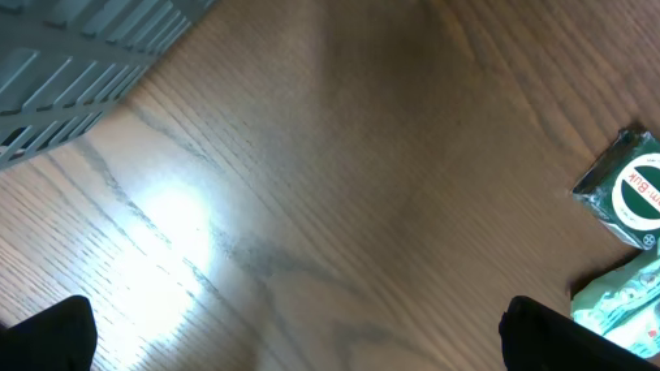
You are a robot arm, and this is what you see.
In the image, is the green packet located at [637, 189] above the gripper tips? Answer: yes
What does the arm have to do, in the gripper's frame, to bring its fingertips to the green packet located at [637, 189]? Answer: 24.4 cm to the right, then 6.9 cm down, then 19.2 cm forward
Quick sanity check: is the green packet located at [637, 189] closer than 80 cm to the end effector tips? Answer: yes
